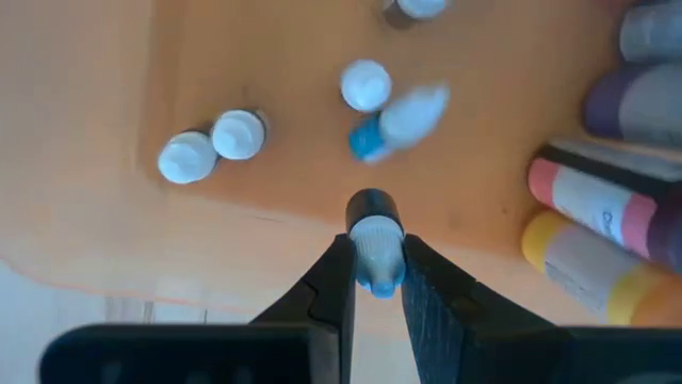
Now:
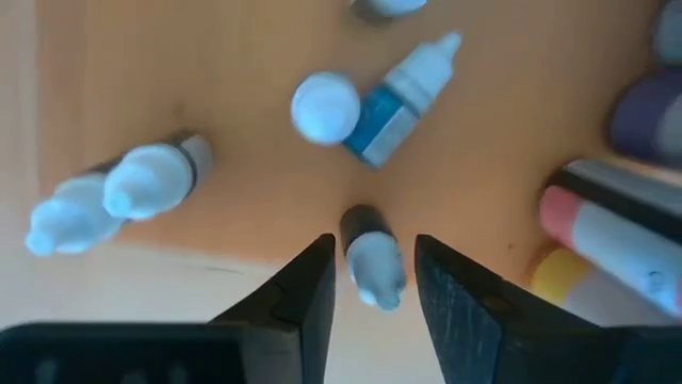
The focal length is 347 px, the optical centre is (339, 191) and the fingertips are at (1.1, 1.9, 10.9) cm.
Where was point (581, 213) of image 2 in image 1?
[558, 176]
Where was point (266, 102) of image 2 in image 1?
[315, 85]
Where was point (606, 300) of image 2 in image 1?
[578, 246]
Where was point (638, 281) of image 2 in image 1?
[598, 222]
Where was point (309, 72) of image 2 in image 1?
[348, 61]
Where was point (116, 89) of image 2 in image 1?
[203, 72]
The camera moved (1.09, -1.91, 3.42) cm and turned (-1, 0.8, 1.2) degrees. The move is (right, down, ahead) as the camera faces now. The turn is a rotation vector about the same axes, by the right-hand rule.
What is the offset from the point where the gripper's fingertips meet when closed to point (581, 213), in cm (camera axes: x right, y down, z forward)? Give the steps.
Match in image 1: (558, 176)
Lens distortion: small
Corrected for the turn = (558, 176) rotated by (1, -0.8, -1.2) degrees = (551, 166)
Parallax in y = 166 - 213 = -47 px
Pixels from centre = 166 - 191 = -25 px
Depth = (focal length × move down - pixels from centre × move ahead) / parallax = (347 × (-1.91) - (-25) × 3.42) / (-47) = (-662.77 - (-85.5)) / (-47) = -577.27 / (-47) = 12.3 cm
Right of the camera = (x - centre x) × depth / focal length = (581 - 339) × 12.3 / 347 = 8.6 cm
Down from the camera = (y - centre y) × depth / focal length = (213 - 191) × 12.3 / 347 = 0.8 cm
Offset = (right, down, depth) - fingertips = (8.6, 0.8, 12.3) - (1.1, 1.9, 10.9) = (7.5, -1.1, 1.4) cm
Would closing now pinch that exact spot? no
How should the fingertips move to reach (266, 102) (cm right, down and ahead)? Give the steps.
Match in image 1: (315, 85)
Lens distortion: small
Corrected for the turn = (315, 85) rotated by (1, -0.8, -1.2) degrees = (308, 79)
Parallax in x = 308 - 266 = 42 px
Pixels from centre = 308 - 339 = -31 px
Depth = (focal length × move right - pixels from centre × move ahead) / parallax = (347 × 1.09 - (-31) × 3.42) / 42 = (378.23 - (-106.02)) / 42 = 484.25 / 42 = 11.5 cm
Right of the camera = (x - centre x) × depth / focal length = (266 - 339) × 11.5 / 347 = -2.4 cm
Down from the camera = (y - centre y) × depth / focal length = (102 - 191) × 11.5 / 347 = -2.9 cm
Offset = (right, down, depth) - fingertips = (-2.4, -2.9, 11.5) - (1.1, 1.9, 10.9) = (-3.5, -4.8, 0.6) cm
Would closing now pinch that exact spot? no
